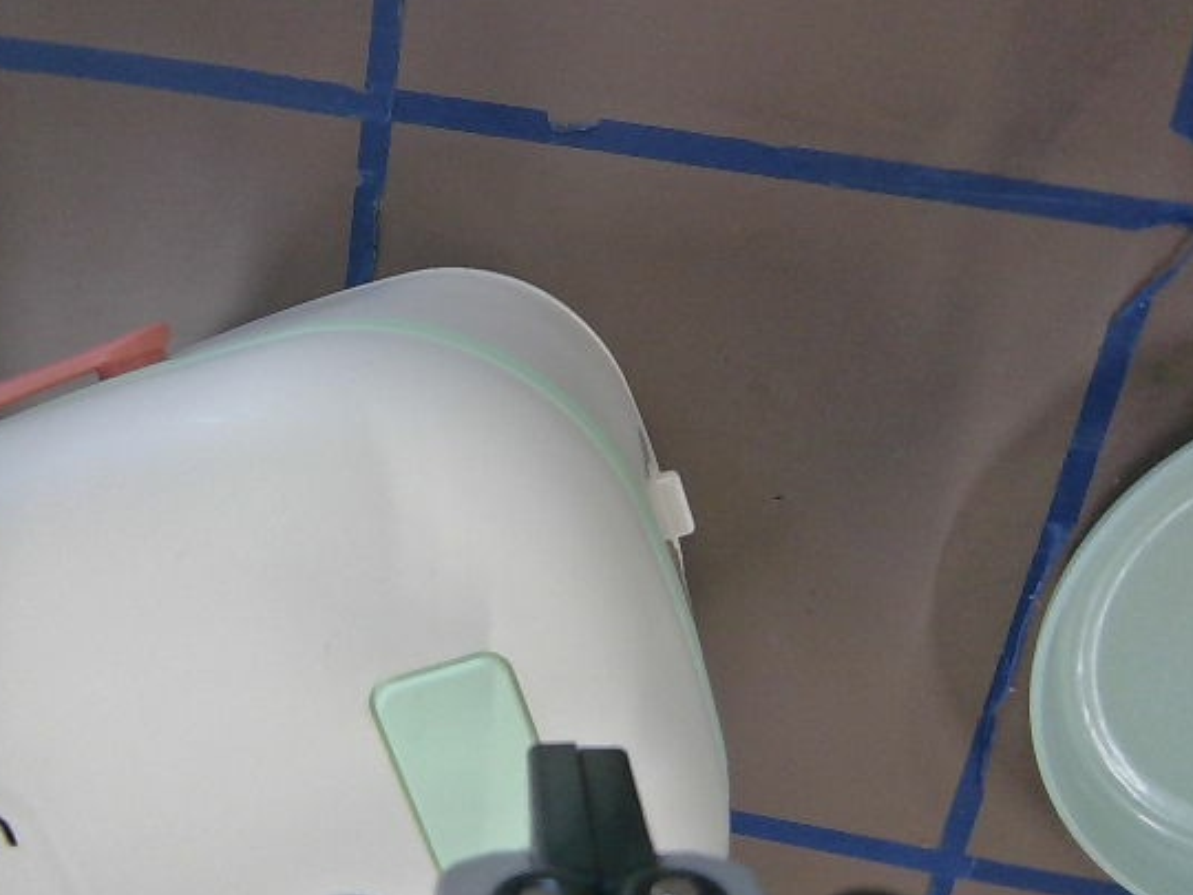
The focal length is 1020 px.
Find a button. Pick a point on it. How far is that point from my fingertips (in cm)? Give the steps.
Where the fingertips would meet: pixel (579, 817), depth ~ 16.0 cm
Button: pixel (454, 739), depth ~ 17.6 cm
Forward = object depth - fingertip depth = 17.6 - 16.0 = 1.6 cm
Right of the fingertips ~ -2.1 cm
Down from the fingertips ~ -0.7 cm
Distance = sqrt(forward**2 + right**2 + down**2) = sqrt(1.6**2 + (-2.1)**2 + (-0.7)**2) = 2.7 cm
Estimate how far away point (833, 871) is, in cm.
38.6
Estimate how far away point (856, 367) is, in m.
0.333
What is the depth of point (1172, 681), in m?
0.340
